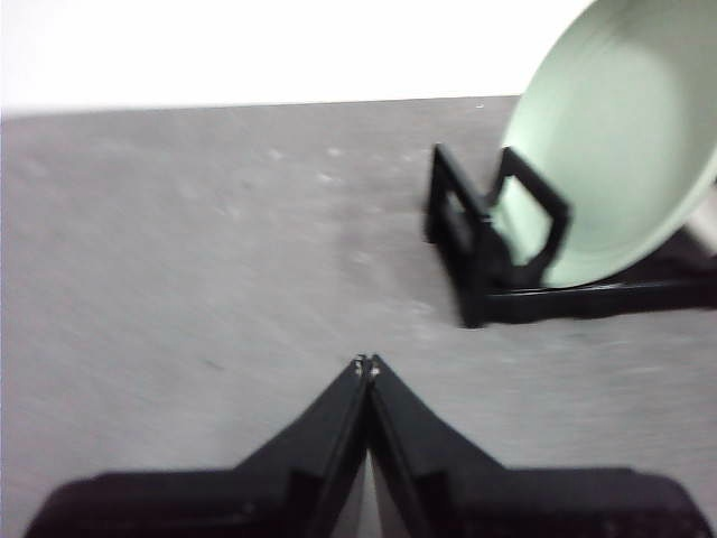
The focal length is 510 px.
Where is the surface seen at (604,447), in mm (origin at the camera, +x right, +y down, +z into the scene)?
(114, 86, 246)

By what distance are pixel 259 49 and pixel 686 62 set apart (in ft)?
1.75

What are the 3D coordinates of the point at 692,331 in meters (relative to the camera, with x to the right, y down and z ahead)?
(0.203, 0.038, 0.318)

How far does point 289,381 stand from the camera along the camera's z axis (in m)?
0.28

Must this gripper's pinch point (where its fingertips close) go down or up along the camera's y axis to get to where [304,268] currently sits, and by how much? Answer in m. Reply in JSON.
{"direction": "up", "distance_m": 0.028}

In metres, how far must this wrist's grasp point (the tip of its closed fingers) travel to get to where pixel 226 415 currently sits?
0.15

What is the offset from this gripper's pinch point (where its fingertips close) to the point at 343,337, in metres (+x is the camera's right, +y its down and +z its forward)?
(-0.014, 0.015, 0.176)

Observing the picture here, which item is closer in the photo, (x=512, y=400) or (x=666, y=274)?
(x=512, y=400)

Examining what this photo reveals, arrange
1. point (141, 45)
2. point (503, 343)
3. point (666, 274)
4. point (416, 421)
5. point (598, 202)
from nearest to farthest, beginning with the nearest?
1. point (416, 421)
2. point (503, 343)
3. point (598, 202)
4. point (666, 274)
5. point (141, 45)

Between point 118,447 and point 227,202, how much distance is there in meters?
0.25

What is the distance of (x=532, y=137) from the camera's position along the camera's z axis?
15.32 inches

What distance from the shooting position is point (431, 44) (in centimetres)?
70.7

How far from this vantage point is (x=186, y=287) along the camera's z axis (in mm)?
347

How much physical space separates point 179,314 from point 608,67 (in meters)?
0.33

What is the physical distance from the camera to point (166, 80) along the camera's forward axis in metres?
0.68

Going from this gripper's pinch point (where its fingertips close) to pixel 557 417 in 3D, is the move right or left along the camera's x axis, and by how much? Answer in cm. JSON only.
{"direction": "right", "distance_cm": 9.7}

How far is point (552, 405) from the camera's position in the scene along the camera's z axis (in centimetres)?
26.8

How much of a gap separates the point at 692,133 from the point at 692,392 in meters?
0.14

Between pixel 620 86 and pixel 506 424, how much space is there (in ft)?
0.77

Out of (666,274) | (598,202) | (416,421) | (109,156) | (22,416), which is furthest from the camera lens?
(109,156)

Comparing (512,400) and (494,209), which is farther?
(494,209)

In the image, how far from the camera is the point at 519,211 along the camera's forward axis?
375 millimetres

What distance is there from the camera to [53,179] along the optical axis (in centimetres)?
48.3

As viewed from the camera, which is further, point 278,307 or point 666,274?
point 666,274

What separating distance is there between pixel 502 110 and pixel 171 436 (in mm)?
596

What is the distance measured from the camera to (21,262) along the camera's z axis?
0.37 meters

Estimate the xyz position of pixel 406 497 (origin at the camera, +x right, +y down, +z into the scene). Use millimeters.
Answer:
(6, 35, 80)
